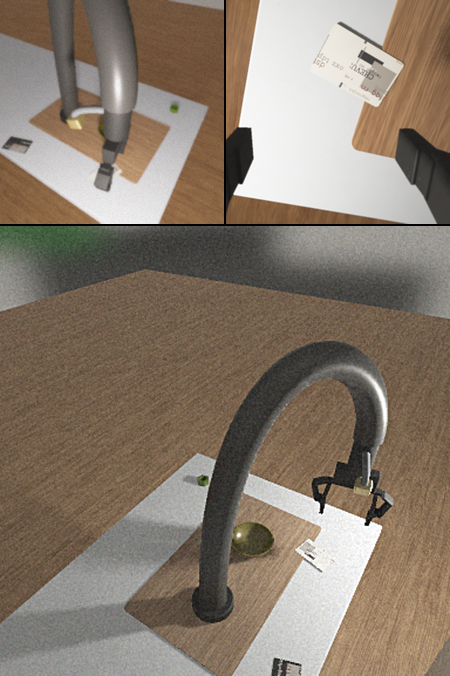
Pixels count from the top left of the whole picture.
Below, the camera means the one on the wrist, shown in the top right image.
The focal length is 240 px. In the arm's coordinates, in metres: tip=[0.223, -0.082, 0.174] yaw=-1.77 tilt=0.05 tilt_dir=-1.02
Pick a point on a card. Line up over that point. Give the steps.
Card: at (356, 66)
Spot straight below the gripper: (315, 99)
Offset right in the image ≈ 0.043 m
Offset up in the image ≈ 0.036 m
Image right, in the arm's axes = (cos(yaw), sin(yaw)) = (cos(-1.77), sin(-1.77)) = (-0.198, -0.980)
Image up, in the arm's axes = (-sin(yaw), cos(yaw)) = (0.980, -0.198)
Move = offset right × image right + offset up × image up = 0.043 × (-0.198, -0.980) + 0.036 × (0.980, -0.198) = (0.027, -0.049) m
Target = tip + move = (0.223, -0.082) + (0.027, -0.049) = (0.250, -0.131) m
Distance to move = √(0.027² + (-0.049)²) = 0.056 m
Already lined up (within 0.02 m)? 0.056 ≥ 0.02, so no
